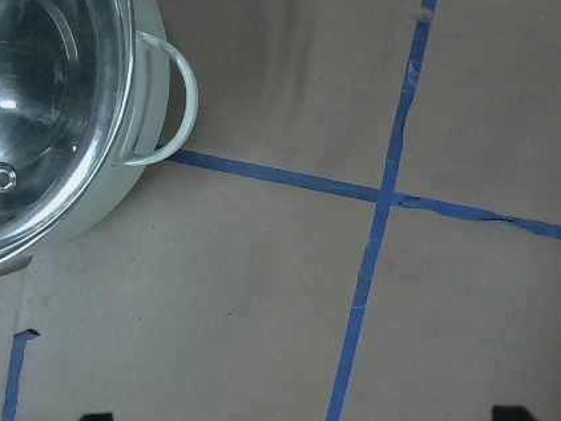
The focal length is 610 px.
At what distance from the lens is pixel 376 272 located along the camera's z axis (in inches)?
17.81

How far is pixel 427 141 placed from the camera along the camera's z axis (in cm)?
43.8

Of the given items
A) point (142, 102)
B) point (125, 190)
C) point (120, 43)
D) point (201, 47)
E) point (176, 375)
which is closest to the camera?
point (120, 43)

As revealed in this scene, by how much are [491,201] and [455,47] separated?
0.112 meters

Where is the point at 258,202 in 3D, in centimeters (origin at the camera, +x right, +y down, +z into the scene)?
(-1.6, -0.6, 44.5)

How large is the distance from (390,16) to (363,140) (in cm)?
8.7

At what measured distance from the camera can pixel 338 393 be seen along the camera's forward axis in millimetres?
466

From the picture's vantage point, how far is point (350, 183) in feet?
1.452

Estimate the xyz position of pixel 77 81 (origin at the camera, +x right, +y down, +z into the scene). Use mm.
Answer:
(-130, -83, 388)

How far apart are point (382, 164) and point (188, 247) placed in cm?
15.3

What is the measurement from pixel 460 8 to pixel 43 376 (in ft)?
1.335

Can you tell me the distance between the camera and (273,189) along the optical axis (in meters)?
0.444

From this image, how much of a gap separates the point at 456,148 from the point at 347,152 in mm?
77

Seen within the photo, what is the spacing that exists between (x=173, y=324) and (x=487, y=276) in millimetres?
233

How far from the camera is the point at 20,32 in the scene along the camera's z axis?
1.286ft

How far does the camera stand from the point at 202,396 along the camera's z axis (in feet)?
1.535

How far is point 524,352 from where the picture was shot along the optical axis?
0.460 m

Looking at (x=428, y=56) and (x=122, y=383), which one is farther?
(x=122, y=383)

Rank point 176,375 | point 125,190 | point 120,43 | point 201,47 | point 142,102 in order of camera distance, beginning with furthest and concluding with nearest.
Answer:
point 176,375 > point 201,47 > point 125,190 > point 142,102 > point 120,43

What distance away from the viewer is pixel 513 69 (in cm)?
42.9

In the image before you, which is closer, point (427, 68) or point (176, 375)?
point (427, 68)

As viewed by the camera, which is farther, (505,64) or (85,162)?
(505,64)

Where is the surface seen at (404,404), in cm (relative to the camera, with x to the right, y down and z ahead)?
(9.3, 14.5, 46.7)
